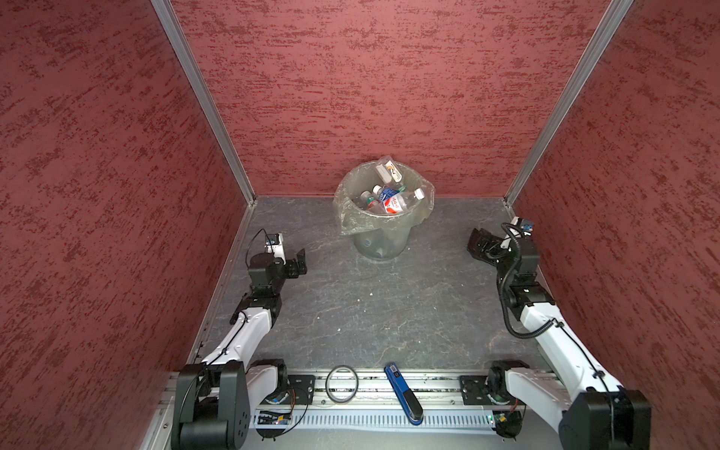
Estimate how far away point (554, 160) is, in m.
0.986
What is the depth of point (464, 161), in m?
1.114
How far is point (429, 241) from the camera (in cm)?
109.9
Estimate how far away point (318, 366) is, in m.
0.800
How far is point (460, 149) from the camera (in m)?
1.065
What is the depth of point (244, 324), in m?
0.551
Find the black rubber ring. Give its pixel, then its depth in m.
(329, 375), 0.772 m
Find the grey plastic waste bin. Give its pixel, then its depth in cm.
(380, 237), 91.6 cm
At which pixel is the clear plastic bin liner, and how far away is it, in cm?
(352, 217), 82.0 cm
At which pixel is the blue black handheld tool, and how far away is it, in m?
(411, 402), 0.725 m
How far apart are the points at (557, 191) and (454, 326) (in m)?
0.604
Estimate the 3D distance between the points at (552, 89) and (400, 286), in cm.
83.1
